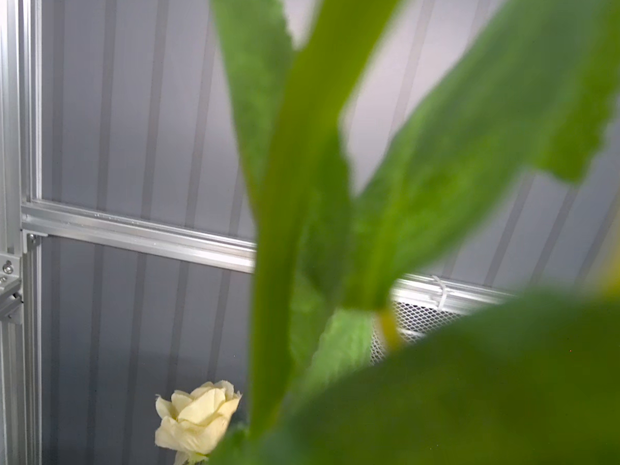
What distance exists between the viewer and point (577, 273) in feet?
1.618

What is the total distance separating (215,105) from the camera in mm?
376

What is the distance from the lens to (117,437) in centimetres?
49.5

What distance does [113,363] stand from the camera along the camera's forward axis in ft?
1.501

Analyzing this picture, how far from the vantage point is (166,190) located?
0.395 meters

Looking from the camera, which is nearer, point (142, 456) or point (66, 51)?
point (66, 51)

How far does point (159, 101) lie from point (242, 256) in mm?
192

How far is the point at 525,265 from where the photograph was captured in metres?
0.481

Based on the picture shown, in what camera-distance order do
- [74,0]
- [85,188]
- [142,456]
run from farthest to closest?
[142,456]
[85,188]
[74,0]

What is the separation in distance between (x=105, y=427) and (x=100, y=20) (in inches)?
20.33

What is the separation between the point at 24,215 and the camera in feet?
1.206

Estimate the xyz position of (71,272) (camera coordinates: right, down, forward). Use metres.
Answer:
(-0.309, 0.049, 0.410)

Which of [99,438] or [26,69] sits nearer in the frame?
[26,69]

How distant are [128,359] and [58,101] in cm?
32.5

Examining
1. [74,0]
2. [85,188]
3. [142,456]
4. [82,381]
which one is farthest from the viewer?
[142,456]

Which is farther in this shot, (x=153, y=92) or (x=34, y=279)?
(x=34, y=279)

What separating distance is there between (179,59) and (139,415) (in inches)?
18.26

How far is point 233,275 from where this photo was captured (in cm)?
44.1

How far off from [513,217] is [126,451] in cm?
62.3

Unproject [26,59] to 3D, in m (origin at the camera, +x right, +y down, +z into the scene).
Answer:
(-0.305, -0.175, 0.333)

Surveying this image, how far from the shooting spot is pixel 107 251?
1.339ft

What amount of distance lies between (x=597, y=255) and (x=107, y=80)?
0.614 m

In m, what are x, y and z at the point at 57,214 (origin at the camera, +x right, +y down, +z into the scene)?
(-0.301, -0.020, 0.374)
